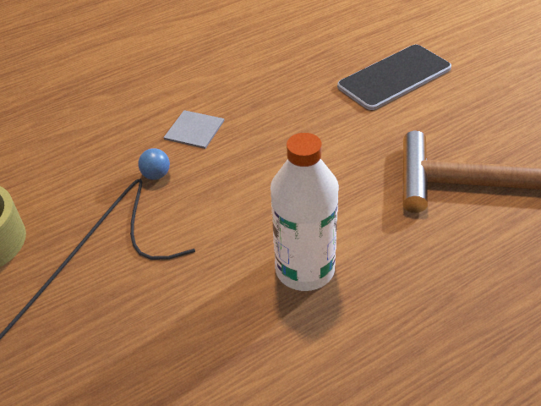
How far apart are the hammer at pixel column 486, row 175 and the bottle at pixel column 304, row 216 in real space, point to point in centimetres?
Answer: 26.4 centimeters
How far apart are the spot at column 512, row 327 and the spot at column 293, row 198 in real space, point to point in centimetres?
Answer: 24.5 centimeters
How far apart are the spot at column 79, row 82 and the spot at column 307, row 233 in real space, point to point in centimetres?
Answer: 49.8 centimeters
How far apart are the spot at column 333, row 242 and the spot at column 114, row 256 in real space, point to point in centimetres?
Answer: 24.1 centimeters
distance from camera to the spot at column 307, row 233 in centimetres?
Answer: 60.3 centimeters
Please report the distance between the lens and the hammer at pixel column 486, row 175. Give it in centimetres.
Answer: 74.0 centimeters
